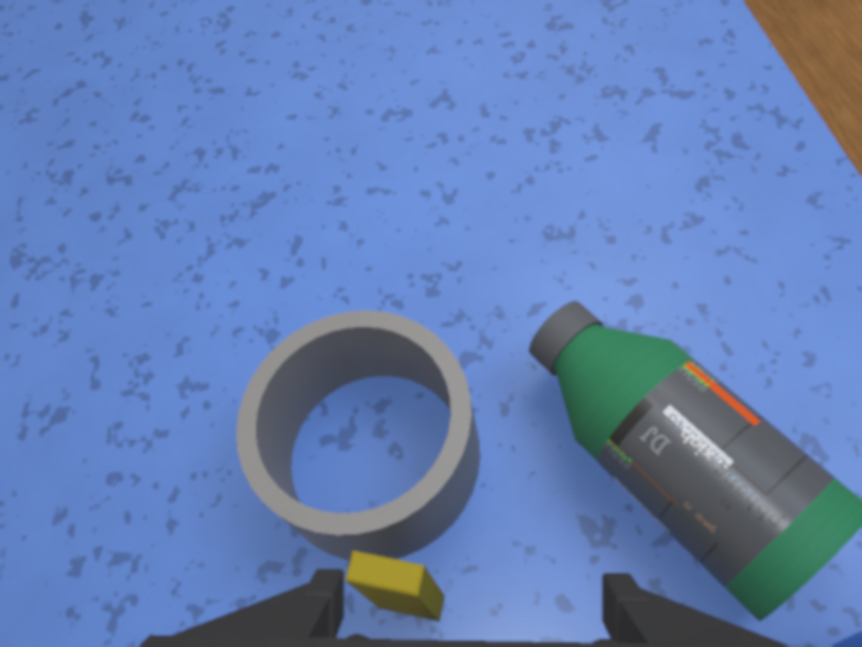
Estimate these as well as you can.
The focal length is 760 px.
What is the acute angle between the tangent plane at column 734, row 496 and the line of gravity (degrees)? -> 67
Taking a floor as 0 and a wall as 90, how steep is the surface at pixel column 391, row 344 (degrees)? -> 90
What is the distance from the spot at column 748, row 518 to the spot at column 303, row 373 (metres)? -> 0.179
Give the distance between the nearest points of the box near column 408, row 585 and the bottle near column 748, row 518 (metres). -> 0.076
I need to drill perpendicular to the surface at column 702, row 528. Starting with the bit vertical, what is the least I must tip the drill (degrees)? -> 58
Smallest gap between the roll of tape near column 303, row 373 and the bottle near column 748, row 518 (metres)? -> 0.031
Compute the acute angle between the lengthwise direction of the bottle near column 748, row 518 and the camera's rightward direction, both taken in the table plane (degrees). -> 51
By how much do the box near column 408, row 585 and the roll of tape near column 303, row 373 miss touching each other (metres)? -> 0.009
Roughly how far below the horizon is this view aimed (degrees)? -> 60
